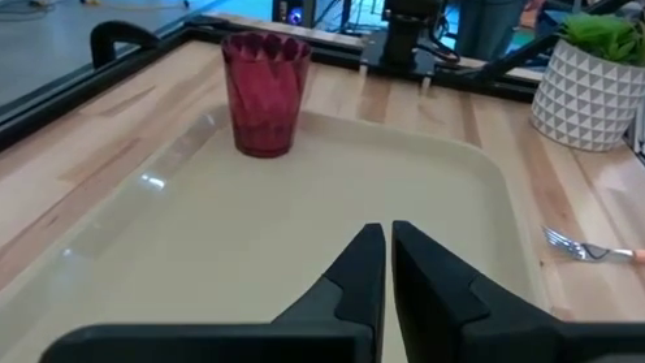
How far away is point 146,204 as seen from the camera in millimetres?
381

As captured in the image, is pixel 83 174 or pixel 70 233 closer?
pixel 70 233

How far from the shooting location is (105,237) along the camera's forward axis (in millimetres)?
338

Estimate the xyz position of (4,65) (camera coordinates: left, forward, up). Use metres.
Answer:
(1.901, 2.594, 0.696)

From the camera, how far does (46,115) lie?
470mm

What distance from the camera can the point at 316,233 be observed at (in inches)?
14.79

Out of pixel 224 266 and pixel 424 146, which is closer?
pixel 224 266

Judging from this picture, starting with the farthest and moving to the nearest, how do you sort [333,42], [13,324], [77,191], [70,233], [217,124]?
[333,42], [217,124], [77,191], [70,233], [13,324]

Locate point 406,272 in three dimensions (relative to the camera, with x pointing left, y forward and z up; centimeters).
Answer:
(-1.7, 8.7, -1.9)

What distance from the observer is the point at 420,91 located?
0.673m

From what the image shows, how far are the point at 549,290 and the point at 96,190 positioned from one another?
40.9 centimetres

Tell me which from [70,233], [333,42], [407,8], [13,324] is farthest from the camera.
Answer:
[333,42]

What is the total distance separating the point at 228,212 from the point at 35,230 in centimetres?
14.9

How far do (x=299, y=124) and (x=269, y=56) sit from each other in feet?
0.305

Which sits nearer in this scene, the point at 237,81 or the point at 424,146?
the point at 237,81

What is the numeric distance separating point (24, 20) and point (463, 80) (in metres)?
3.685

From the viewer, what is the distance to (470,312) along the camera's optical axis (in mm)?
61

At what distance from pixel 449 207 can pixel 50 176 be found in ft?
1.263

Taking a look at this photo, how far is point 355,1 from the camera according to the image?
9.628ft

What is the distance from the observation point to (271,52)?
459 mm

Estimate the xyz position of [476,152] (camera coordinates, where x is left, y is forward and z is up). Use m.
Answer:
(-0.181, 0.484, 0.034)

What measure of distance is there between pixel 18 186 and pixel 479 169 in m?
0.461

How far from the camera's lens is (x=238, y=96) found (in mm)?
424
